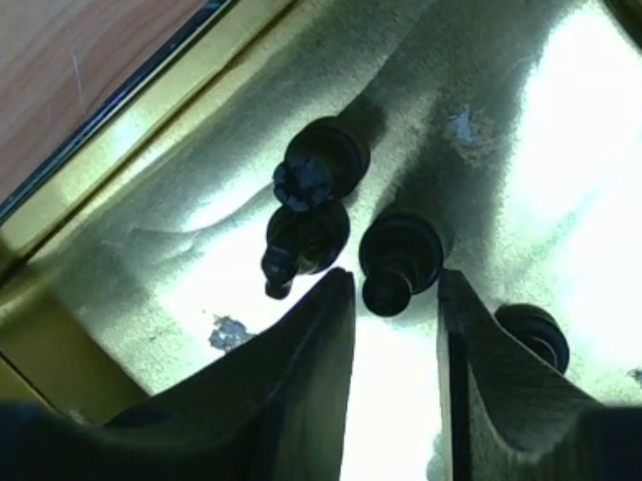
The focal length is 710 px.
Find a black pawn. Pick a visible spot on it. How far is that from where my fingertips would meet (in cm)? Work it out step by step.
Where the fingertips would meet: pixel (394, 288), depth: about 14.9 cm
Black pawn: pixel (402, 249), depth: about 15.8 cm
Forward = object depth - fingertip depth = 15.8 - 14.9 = 0.9 cm
Right of the fingertips: about 0.1 cm
Down from the fingertips: about -0.7 cm
Straight-line distance = sqrt(forward^2 + right^2 + down^2) = sqrt(0.9^2 + 0.1^2 + (-0.7)^2) = 1.1 cm
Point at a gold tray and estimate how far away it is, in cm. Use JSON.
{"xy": [466, 5], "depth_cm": 15.5}
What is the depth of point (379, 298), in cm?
15.0
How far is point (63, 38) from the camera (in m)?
0.166
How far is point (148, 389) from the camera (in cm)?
17.9
